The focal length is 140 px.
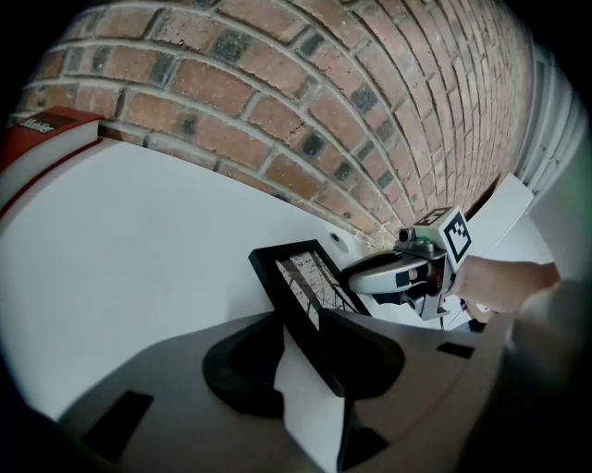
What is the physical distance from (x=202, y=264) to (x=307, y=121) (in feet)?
0.74

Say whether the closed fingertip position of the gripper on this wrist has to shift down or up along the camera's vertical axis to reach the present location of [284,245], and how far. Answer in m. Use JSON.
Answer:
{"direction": "up", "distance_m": 0.045}

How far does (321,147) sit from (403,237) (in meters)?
0.20

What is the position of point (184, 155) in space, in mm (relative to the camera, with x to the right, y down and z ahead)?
(-166, -121, 154)

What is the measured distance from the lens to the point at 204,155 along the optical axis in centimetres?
16.6

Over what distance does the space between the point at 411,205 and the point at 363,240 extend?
0.688 feet

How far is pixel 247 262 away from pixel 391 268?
0.538ft

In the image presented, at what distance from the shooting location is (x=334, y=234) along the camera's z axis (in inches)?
12.53

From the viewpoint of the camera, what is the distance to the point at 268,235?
17.5 cm

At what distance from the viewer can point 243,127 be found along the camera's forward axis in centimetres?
15.7

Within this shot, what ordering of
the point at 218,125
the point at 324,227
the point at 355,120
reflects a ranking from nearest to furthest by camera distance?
the point at 218,125 → the point at 355,120 → the point at 324,227

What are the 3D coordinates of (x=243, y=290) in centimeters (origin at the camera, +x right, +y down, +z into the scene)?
(-4.5, 4.4, 10.9)

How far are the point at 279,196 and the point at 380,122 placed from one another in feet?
0.77

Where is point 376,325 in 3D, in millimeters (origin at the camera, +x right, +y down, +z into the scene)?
(41, 46, 60)

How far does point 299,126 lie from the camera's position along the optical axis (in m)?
0.17

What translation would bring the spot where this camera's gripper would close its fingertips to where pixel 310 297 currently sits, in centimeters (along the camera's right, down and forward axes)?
(0.4, 0.7, 2.2)

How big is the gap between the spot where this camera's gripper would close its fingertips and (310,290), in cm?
2.9

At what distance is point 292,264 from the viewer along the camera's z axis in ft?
0.49

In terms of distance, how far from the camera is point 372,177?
0.28 meters

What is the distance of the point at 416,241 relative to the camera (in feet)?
0.55

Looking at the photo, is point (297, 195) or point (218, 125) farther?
point (297, 195)

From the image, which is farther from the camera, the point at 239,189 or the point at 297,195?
the point at 297,195

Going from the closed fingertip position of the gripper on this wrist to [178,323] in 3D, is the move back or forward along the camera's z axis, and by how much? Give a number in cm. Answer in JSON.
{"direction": "back", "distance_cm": 4.6}

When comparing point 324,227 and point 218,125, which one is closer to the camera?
point 218,125

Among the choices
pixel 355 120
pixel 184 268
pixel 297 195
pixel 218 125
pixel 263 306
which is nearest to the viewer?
pixel 184 268

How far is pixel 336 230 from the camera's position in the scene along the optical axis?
13.46 inches

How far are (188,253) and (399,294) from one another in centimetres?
25.7
